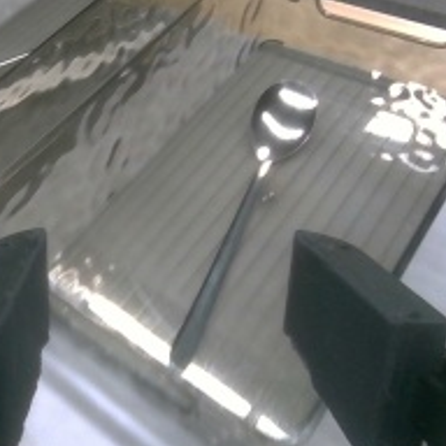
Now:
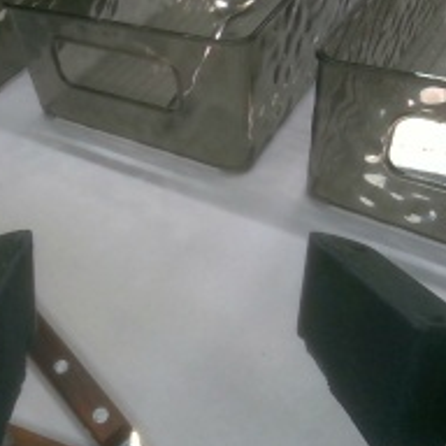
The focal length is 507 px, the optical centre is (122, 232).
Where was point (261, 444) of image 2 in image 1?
out of view
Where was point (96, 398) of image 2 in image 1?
out of view
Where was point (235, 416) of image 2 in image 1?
out of view
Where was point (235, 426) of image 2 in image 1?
out of view
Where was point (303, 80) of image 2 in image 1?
hidden
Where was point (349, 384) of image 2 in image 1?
on the gripper
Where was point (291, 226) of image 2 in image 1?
out of view
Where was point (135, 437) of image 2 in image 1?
out of view
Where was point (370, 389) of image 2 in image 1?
on the gripper
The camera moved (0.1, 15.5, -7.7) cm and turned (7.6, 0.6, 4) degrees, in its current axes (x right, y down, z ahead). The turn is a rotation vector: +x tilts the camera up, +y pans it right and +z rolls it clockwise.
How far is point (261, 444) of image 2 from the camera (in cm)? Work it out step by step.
In image 1: out of view, so can't triangulate
Depth by eye ~ 17.7 cm
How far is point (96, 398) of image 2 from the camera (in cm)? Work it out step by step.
In image 1: out of view, so can't triangulate
Depth by eye ~ 18.9 cm
